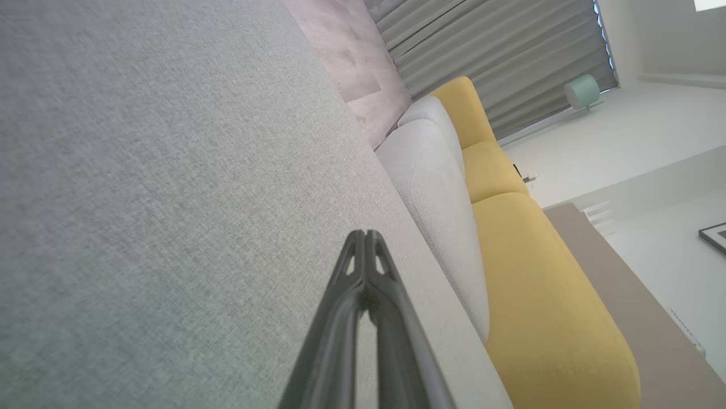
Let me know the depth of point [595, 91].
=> Maybe 98.4 inches.
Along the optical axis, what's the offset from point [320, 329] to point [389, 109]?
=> 85.2 inches farther.
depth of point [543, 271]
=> About 38.5 inches from the camera.
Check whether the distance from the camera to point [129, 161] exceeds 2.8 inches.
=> Yes.
